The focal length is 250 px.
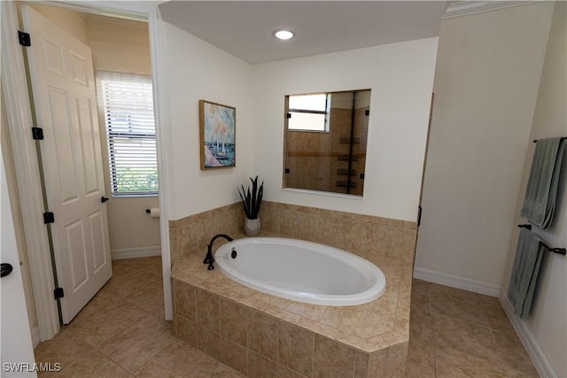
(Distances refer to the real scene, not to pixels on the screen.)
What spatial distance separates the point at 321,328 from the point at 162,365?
1.18m

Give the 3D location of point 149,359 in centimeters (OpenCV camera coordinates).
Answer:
(-95, 121, 179)

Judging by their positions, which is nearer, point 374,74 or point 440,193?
point 374,74

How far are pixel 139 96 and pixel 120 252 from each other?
1989mm

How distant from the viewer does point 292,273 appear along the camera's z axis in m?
2.49

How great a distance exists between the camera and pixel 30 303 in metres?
1.85

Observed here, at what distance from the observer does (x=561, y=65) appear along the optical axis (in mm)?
2014

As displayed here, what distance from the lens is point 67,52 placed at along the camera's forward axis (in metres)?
2.07

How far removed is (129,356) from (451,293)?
3.04 metres

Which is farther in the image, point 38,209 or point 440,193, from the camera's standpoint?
point 440,193

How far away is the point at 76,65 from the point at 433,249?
3964 mm

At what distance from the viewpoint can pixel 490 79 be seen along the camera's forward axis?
246 cm

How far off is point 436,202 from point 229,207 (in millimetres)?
2263

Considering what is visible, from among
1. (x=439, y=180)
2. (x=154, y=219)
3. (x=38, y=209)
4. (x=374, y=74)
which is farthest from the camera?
(x=154, y=219)

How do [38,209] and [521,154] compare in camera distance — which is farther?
[521,154]

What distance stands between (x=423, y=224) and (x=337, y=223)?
45.2 inches

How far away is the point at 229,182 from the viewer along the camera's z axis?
2641 mm

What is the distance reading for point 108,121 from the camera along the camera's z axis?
300 centimetres

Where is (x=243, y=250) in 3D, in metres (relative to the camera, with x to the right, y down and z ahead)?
(-0.39, 0.60, 2.48)

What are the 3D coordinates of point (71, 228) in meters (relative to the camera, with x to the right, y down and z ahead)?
(-1.76, 0.33, 2.11)

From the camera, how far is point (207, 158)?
90.4 inches

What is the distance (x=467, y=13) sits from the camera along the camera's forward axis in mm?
2467

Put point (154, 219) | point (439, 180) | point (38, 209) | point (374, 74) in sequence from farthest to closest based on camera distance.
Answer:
point (154, 219) → point (439, 180) → point (374, 74) → point (38, 209)
